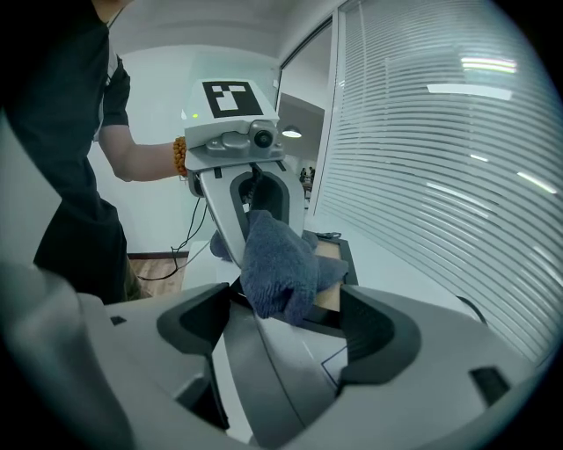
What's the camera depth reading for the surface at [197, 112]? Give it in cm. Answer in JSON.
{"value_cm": 9.4}
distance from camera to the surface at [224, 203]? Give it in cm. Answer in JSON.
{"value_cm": 11.4}
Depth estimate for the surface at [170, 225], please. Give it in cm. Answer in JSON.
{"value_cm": 115.7}
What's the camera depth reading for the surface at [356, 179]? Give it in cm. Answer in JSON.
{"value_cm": 47.4}
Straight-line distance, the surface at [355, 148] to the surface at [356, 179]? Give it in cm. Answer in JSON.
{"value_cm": 13.0}
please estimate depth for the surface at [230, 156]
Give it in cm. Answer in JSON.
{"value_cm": 11.9}
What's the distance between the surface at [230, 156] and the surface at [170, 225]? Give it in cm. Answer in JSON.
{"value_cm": 153.2}
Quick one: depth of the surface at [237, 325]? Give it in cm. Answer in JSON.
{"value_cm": 8.1}
